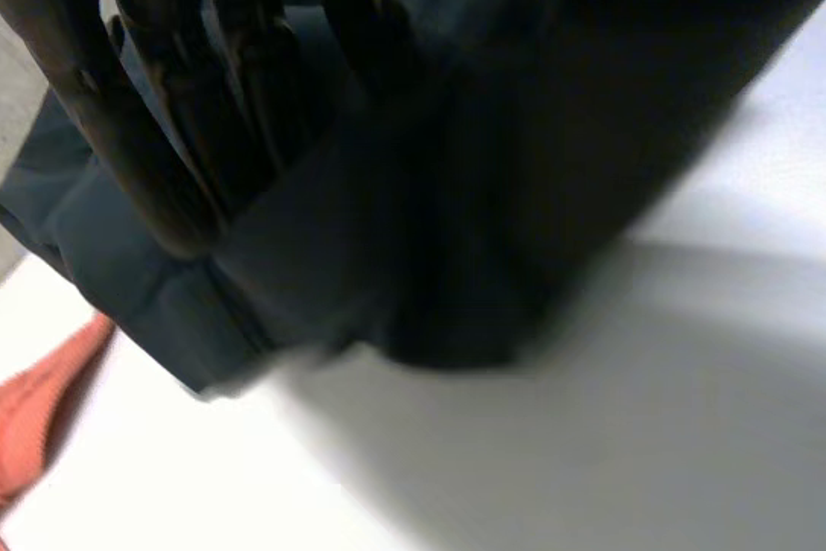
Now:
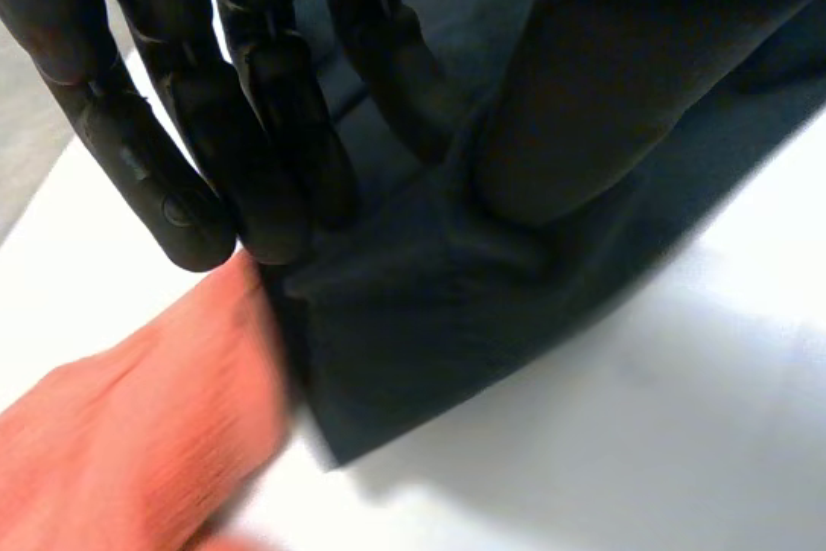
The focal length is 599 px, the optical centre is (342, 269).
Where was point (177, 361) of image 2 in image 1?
[0, 404]
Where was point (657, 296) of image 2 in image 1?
[240, 399]
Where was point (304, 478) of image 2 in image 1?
[41, 499]
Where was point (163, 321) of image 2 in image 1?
[26, 373]
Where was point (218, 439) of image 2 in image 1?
out of view
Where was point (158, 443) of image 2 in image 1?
out of view
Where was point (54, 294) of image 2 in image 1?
[3, 338]
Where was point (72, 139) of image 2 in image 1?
hidden
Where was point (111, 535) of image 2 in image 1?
out of view
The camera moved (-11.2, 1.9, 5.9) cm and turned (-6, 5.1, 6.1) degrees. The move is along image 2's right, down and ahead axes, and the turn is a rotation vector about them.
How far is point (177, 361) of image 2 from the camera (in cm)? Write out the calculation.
Same point in image 1: (0, 404)
Lens distortion: small
Without the rotation = (0, 404) rotated by (6, -5.1, -6.1) degrees = (-52, 384)
Parallax in x = -52 - 177 = -229 px
Pixels from centre = -52 - 342 = -394 px
Depth = (focal length · move right - pixels from centre · move ahead) / parallax = (599 · (-11.2) - (-394) · 5.9) / (-229) = (-6708.8 - (-2324.6)) / (-229) = -4384.2 / (-229) = 19.1 cm
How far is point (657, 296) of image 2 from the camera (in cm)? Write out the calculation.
Same point in image 1: (240, 399)
Lens distortion: small
Without the rotation = (240, 399) rotated by (6, -5.1, -6.1) degrees = (198, 349)
Parallax in x = 198 - 657 = -459 px
Pixels from centre = 198 - 342 = -144 px
Depth = (focal length · move right - pixels from centre · move ahead) / parallax = (599 · (-11.2) - (-144) · 5.9) / (-459) = (-6708.8 - (-849.6)) / (-459) = -5859.2 / (-459) = 12.8 cm
